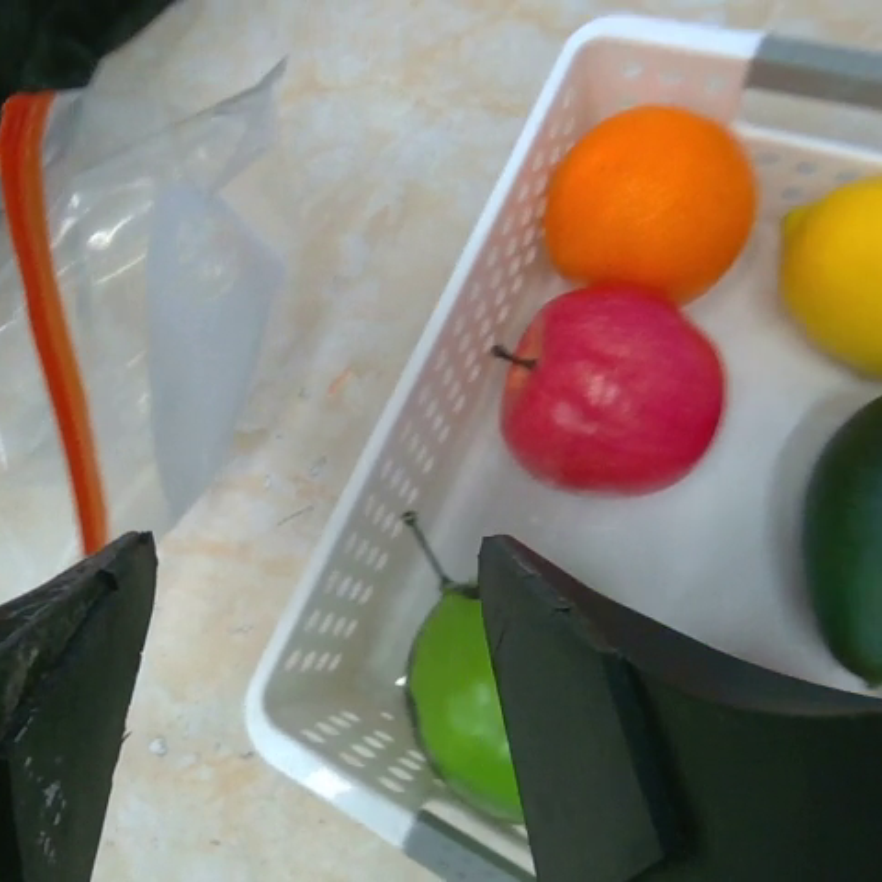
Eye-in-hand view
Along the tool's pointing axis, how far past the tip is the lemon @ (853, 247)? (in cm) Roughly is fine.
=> ~13 centimeters
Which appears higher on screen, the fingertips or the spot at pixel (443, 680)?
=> the fingertips
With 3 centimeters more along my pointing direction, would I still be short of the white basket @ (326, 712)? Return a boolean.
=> false
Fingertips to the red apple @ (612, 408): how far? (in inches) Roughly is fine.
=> ~5 inches
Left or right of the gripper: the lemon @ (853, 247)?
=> right
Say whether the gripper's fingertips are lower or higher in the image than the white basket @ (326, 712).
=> higher
